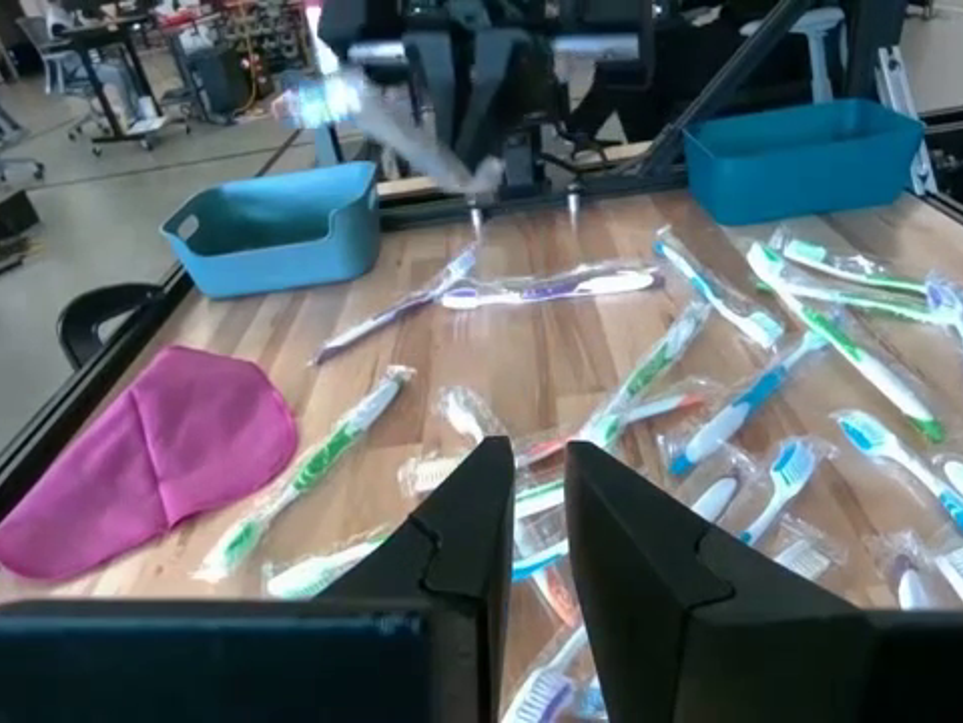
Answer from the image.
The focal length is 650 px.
**Question:** If the arm slides the white toothbrush @ (793, 464) to the right in the image, does that move it away from or toward the green-handled toothbrush @ (241, 539)?
**Answer:** away from

**Question:** Mirror the photo across its vertical centre line. From the green-handled toothbrush @ (241, 539), which way is the white toothbrush @ (793, 464) now, left or right?
**Answer:** left

